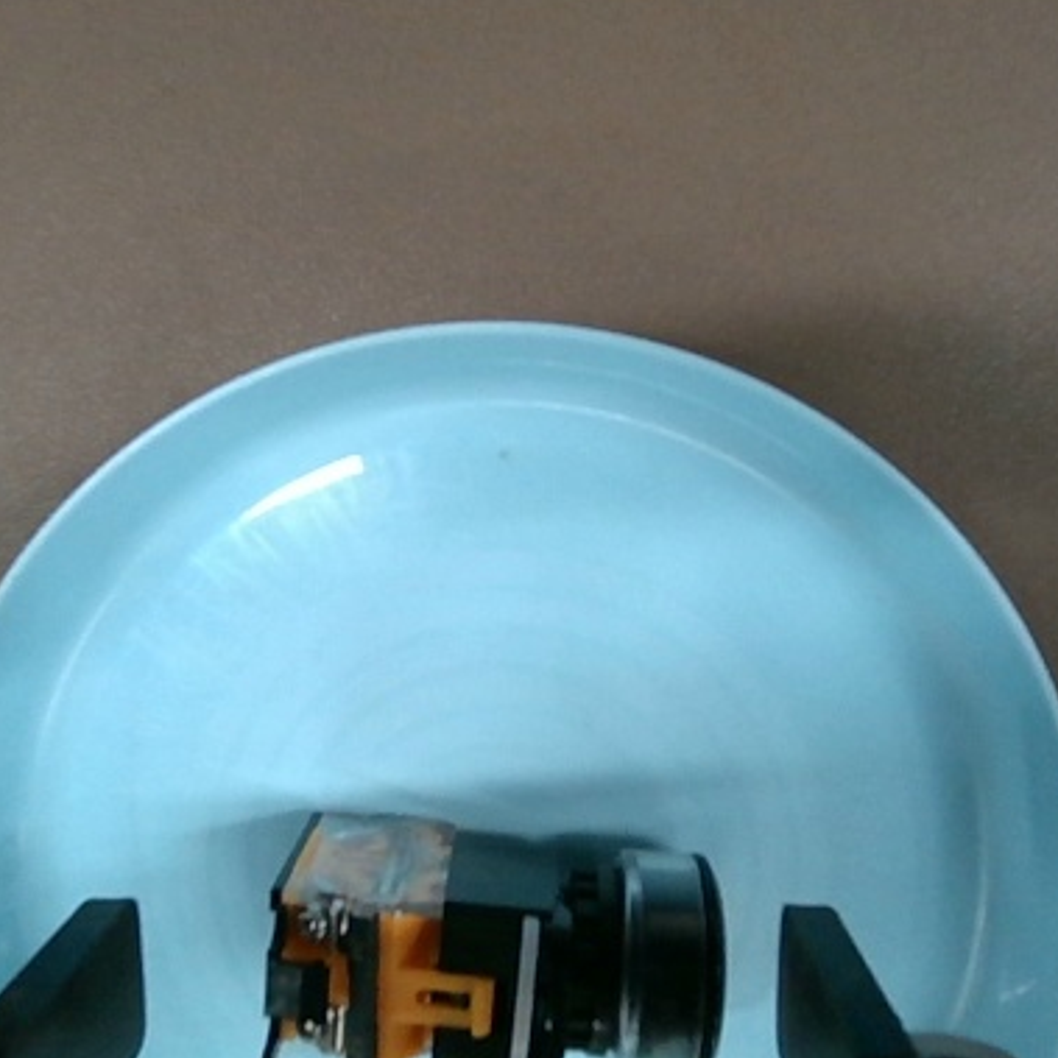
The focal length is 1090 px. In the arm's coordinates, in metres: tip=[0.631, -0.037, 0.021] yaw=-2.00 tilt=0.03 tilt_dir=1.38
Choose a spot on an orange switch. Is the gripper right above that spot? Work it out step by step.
Orange switch: pixel (492, 986)
Where the gripper would land: (460, 965)
Offset right in the picture ~ 0.006 m
Offset up in the picture ~ 0.002 m
Picture right, in the arm's axes = (cos(yaw), sin(yaw)) = (cos(-2.00), sin(-2.00)) = (-0.416, -0.909)
Picture up, in the arm's axes = (-sin(yaw), cos(yaw)) = (0.909, -0.416)
Move = offset right * picture right + offset up * picture up = 0.006 * (-0.416, -0.909) + 0.002 * (0.909, -0.416) = (-0.001, -0.006) m
Target = tip + move = (0.631, -0.037) + (-0.001, -0.006) = (0.630, -0.043) m
Length of the move = sqrt((-0.001)**2 + (-0.006)**2) = 0.006 m
Lined up (within 0.02 m)? 0.006 < 0.02, so yes
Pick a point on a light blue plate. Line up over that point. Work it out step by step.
Light blue plate: pixel (464, 545)
Where the gripper would land: (460, 965)
Offset right in the picture ~ 0.001 m
Offset up in the picture ~ 0.063 m
Picture right, in the arm's axes = (cos(yaw), sin(yaw)) = (cos(-2.00), sin(-2.00)) = (-0.416, -0.909)
Picture up, in the arm's axes = (-sin(yaw), cos(yaw)) = (0.909, -0.416)
Move = offset right * picture right + offset up * picture up = 0.001 * (-0.416, -0.909) + 0.063 * (0.909, -0.416) = (0.057, -0.027) m
Target = tip + move = (0.631, -0.037) + (0.057, -0.027) = (0.688, -0.064) m
Length of the move = sqrt(0.057**2 + (-0.027)**2) = 0.063 m
Already lined up (within 0.02 m)? 0.063 >= 0.02, so no
